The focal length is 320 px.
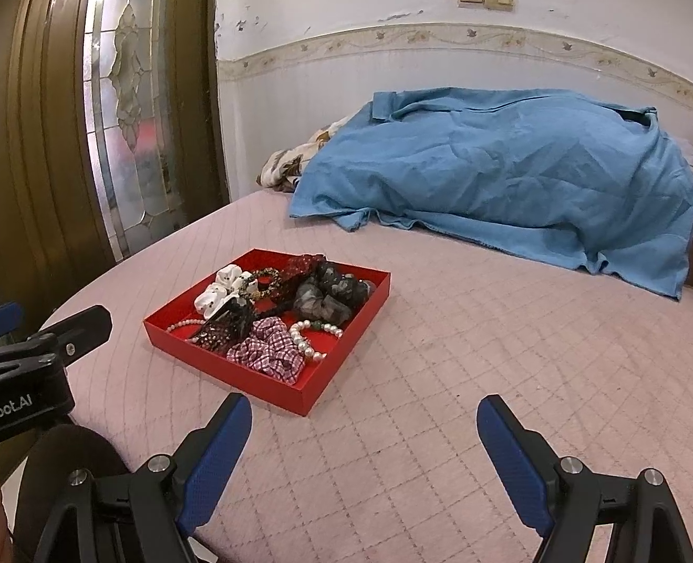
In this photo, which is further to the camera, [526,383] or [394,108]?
[394,108]

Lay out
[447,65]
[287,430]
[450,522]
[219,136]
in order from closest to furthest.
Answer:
[450,522], [287,430], [447,65], [219,136]

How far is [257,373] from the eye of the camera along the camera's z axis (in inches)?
10.54

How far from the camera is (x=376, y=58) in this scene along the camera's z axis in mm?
887

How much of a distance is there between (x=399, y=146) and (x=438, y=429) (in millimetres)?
689

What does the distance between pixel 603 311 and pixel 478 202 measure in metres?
0.34

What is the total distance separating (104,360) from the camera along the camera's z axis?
1.086ft

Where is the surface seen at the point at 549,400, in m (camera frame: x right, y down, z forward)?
(0.203, 0.117, 0.260)

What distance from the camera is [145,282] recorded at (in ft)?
1.72

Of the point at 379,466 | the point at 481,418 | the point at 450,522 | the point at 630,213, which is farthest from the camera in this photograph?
the point at 630,213

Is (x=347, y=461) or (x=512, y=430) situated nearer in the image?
(x=512, y=430)

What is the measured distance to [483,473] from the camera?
0.20 meters

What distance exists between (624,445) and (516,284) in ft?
1.04

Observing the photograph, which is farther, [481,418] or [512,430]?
[481,418]

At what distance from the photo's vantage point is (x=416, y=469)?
0.21 meters

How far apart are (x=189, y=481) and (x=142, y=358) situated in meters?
0.35

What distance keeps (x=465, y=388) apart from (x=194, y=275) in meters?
0.47

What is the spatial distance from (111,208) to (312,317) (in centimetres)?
94.2

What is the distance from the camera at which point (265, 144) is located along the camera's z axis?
1248mm

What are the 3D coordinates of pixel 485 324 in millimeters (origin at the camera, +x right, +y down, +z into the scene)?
(178, 53, 382)

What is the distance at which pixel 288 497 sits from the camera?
0.20m

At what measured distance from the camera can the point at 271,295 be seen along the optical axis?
40.4cm

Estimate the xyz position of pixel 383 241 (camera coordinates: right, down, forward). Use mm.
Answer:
(73, -79, 633)
